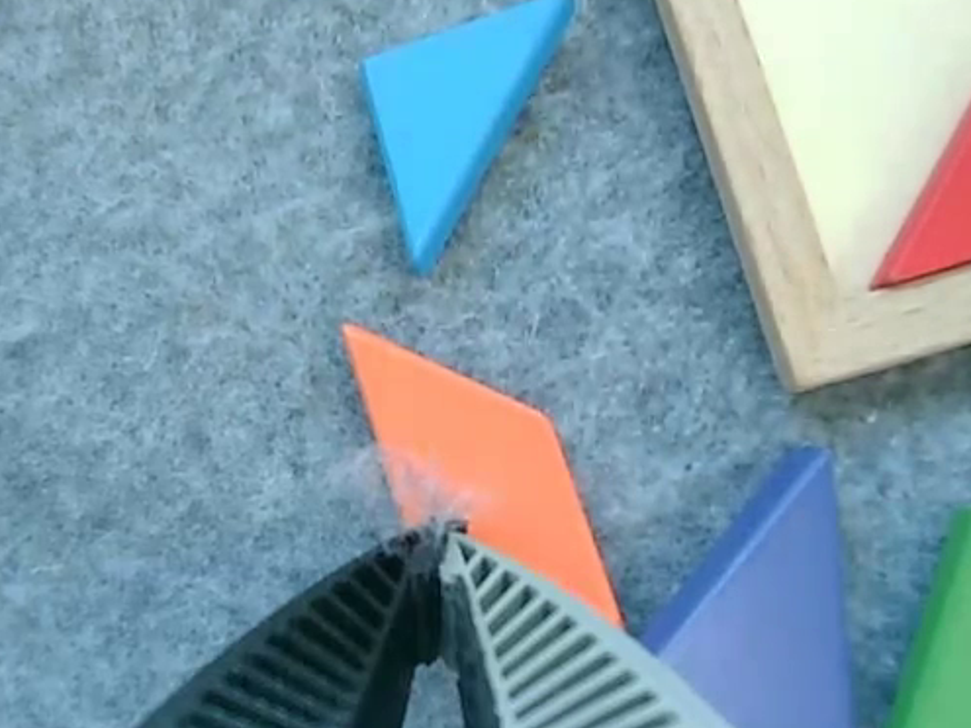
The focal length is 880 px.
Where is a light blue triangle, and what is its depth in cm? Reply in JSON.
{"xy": [447, 94], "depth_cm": 13.4}
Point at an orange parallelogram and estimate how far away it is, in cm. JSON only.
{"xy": [447, 429], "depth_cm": 12.9}
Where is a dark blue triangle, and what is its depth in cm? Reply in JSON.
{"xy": [752, 629], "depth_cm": 11.6}
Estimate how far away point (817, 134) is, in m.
0.131
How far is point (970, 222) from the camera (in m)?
0.119
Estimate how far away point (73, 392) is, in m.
0.149
